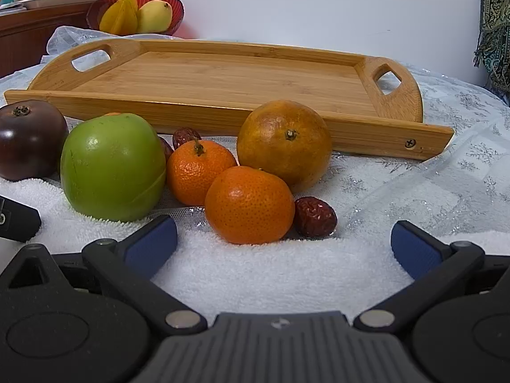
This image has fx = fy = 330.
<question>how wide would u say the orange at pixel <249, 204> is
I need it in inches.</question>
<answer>The orange at pixel <249, 204>: about 1.6 in.</answer>
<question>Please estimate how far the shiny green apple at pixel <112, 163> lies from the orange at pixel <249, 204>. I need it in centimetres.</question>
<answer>Around 6.5 cm.</answer>
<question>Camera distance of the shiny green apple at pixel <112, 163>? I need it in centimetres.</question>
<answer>I'd estimate 13.8 cm.</answer>
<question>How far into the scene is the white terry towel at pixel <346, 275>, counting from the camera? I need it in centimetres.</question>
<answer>The depth is 12.5 cm.</answer>
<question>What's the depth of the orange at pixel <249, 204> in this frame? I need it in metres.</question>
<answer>0.141 m or so.</answer>
